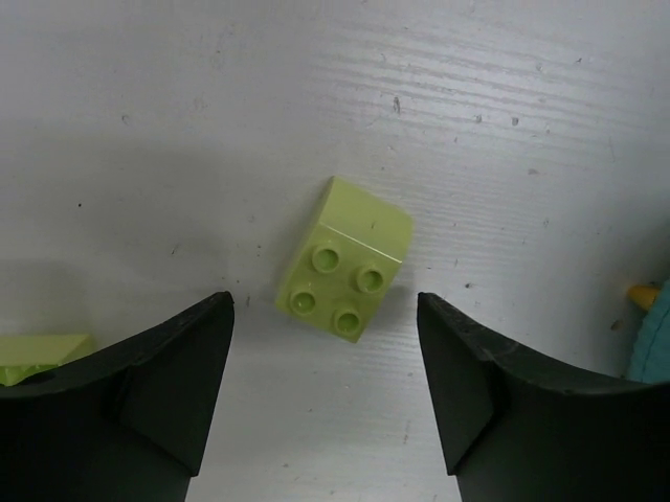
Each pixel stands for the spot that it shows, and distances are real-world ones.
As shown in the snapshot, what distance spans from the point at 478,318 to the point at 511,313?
1.4cm

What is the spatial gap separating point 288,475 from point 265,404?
0.121 feet

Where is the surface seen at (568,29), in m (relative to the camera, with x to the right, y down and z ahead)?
(0.079, -0.078, 0.139)

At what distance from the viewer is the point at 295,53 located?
132mm

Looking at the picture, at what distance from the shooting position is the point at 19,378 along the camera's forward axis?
0.415 ft

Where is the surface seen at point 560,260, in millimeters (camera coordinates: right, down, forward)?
(88, 2, 161)

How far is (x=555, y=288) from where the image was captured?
16.4 cm

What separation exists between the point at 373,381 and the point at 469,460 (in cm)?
7.6

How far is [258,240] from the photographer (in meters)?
0.15

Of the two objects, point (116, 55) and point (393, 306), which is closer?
point (116, 55)

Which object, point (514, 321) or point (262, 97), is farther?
point (514, 321)

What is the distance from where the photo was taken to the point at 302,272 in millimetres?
131

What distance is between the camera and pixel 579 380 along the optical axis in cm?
6.8

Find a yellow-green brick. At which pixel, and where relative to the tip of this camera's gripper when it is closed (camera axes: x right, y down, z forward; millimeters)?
(344, 263), offset (8, -14, -17)

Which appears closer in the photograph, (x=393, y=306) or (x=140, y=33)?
(x=140, y=33)

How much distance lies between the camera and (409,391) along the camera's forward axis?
170 mm

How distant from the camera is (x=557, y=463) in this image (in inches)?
2.34

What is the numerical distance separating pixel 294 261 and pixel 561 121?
0.11 meters
